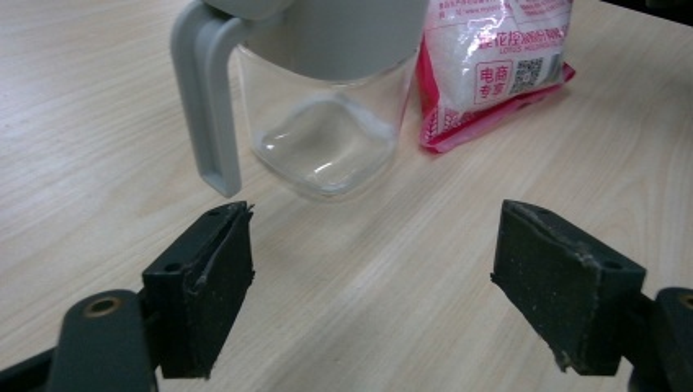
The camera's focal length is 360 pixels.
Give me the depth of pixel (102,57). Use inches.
About 10.2 inches
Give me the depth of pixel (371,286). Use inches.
About 6.1 inches
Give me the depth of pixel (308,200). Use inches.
About 7.2 inches
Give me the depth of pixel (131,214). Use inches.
About 6.7 inches
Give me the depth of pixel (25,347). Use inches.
About 5.0 inches
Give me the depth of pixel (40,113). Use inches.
About 8.4 inches
